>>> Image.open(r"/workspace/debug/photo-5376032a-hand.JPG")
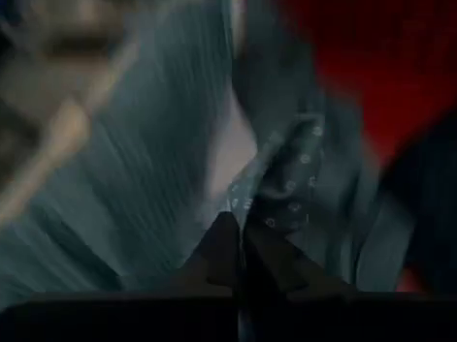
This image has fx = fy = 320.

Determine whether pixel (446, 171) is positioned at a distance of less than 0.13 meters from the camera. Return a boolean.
False
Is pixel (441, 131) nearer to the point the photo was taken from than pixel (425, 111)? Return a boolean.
True
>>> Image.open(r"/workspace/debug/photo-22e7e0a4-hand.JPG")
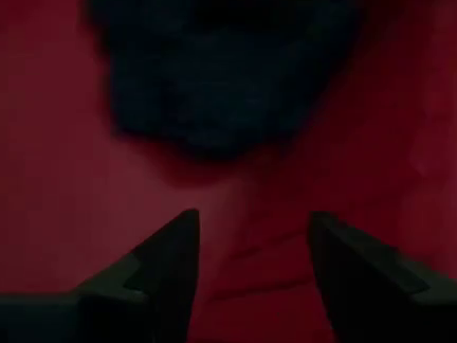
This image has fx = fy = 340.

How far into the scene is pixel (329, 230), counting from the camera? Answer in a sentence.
Pixel (329, 230) appears at a camera distance of 0.090 meters.
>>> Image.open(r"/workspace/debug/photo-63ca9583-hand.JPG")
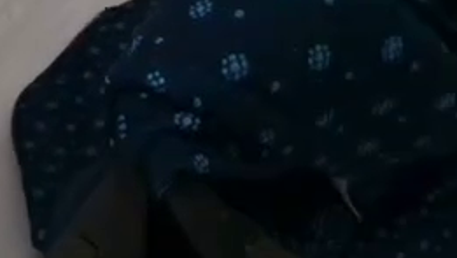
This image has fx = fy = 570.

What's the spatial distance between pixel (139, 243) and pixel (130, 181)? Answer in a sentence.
Between pixel (139, 243) and pixel (130, 181), the distance is 0.023 meters.
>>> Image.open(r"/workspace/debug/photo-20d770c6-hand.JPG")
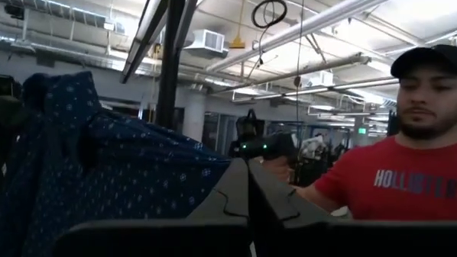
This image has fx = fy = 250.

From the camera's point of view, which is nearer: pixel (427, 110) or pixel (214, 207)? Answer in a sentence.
Of pixel (427, 110) and pixel (214, 207), the shallower in depth is pixel (214, 207).
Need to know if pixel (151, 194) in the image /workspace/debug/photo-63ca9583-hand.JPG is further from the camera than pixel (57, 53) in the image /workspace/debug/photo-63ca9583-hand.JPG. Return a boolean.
False
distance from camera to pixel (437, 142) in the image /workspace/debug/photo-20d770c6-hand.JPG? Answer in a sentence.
Seen from the camera, pixel (437, 142) in the image /workspace/debug/photo-20d770c6-hand.JPG lies at a depth of 0.559 meters.
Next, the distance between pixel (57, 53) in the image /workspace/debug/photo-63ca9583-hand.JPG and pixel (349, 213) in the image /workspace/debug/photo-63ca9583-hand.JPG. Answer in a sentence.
The straight-line distance between pixel (57, 53) in the image /workspace/debug/photo-63ca9583-hand.JPG and pixel (349, 213) in the image /workspace/debug/photo-63ca9583-hand.JPG is 0.193 meters.
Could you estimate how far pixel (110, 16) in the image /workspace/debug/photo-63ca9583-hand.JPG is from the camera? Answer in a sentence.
Along the camera's viewing axis, pixel (110, 16) in the image /workspace/debug/photo-63ca9583-hand.JPG is 0.346 meters out.
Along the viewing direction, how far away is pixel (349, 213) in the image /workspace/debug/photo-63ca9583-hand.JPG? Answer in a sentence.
The estimated depth of pixel (349, 213) in the image /workspace/debug/photo-63ca9583-hand.JPG from the camera is 0.329 meters.
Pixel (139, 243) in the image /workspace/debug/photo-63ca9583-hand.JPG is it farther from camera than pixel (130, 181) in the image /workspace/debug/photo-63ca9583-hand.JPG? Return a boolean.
False
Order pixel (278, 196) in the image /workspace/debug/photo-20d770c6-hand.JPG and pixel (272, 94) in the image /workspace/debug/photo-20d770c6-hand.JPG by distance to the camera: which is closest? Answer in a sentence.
Out of pixel (278, 196) in the image /workspace/debug/photo-20d770c6-hand.JPG and pixel (272, 94) in the image /workspace/debug/photo-20d770c6-hand.JPG, closest to the camera is pixel (278, 196) in the image /workspace/debug/photo-20d770c6-hand.JPG.
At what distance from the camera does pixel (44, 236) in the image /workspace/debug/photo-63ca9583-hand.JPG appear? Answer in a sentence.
The scene depth at pixel (44, 236) in the image /workspace/debug/photo-63ca9583-hand.JPG is 0.284 meters.
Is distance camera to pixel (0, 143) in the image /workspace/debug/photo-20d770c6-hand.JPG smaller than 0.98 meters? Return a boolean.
True
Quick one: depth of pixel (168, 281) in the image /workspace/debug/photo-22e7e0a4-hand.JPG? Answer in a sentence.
The z-distance from the camera to pixel (168, 281) in the image /workspace/debug/photo-22e7e0a4-hand.JPG is 0.067 meters.
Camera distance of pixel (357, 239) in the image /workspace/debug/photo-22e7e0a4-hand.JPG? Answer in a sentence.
Along the camera's viewing axis, pixel (357, 239) in the image /workspace/debug/photo-22e7e0a4-hand.JPG is 0.083 meters out.
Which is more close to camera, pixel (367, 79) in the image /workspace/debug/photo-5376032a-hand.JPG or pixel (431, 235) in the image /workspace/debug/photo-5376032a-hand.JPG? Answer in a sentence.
For pixel (367, 79) in the image /workspace/debug/photo-5376032a-hand.JPG versus pixel (431, 235) in the image /workspace/debug/photo-5376032a-hand.JPG, closer to the camera is pixel (431, 235) in the image /workspace/debug/photo-5376032a-hand.JPG.
